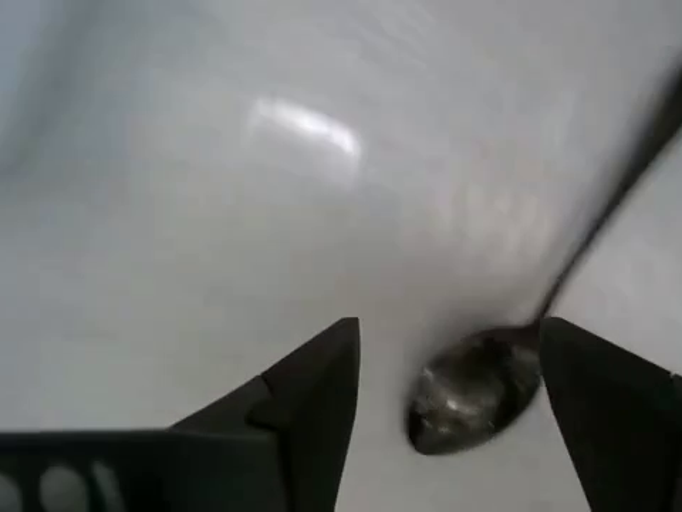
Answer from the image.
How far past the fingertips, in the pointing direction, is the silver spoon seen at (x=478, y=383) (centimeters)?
7.0 cm

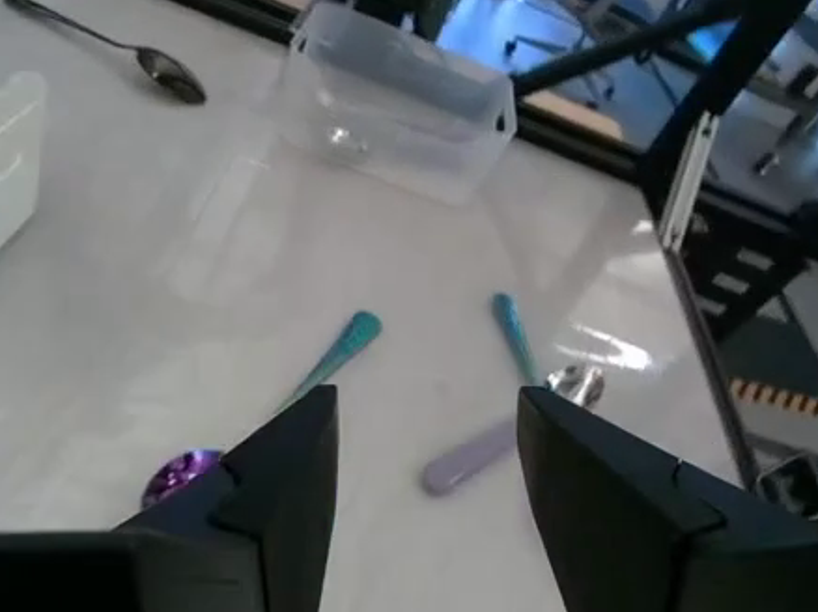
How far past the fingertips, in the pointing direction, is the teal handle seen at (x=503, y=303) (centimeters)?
36.1 cm

